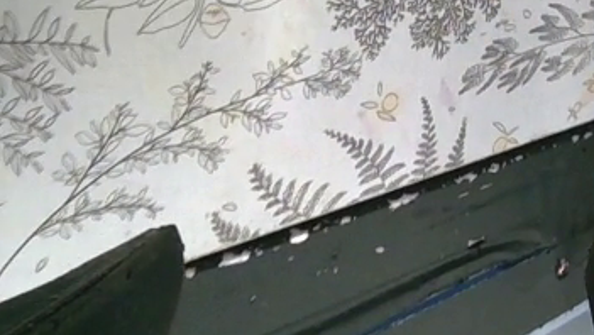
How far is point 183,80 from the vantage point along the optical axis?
21.0 cm

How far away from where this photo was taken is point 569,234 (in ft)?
1.223

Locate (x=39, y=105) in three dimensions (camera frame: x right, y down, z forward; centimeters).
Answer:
(-6.3, -1.6, 19.1)

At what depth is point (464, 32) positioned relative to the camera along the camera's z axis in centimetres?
26.5

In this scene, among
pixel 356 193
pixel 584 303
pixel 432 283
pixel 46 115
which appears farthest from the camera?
pixel 584 303

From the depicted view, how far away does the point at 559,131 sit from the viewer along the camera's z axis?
329 mm

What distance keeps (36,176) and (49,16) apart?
43mm

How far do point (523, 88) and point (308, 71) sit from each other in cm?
11.5

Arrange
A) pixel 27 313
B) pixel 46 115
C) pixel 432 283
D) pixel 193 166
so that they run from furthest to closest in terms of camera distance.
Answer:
pixel 432 283 → pixel 193 166 → pixel 46 115 → pixel 27 313

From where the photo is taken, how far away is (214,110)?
0.723 ft

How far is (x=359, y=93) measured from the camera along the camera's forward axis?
250 millimetres

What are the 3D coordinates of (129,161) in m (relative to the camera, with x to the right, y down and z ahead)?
(-0.046, -0.002, 0.213)

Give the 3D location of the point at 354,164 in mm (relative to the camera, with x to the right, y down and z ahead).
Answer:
(21, -1, 263)

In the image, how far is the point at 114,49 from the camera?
19.5 centimetres

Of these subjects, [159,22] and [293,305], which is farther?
[293,305]

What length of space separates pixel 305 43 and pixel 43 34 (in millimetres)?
77

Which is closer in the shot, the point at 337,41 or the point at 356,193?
the point at 337,41

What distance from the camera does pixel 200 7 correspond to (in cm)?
20.3

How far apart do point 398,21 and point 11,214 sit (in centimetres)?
13.2

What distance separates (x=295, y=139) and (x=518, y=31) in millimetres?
107

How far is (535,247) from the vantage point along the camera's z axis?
0.358 meters

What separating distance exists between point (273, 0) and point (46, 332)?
0.139 metres

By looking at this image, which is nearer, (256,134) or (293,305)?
(256,134)
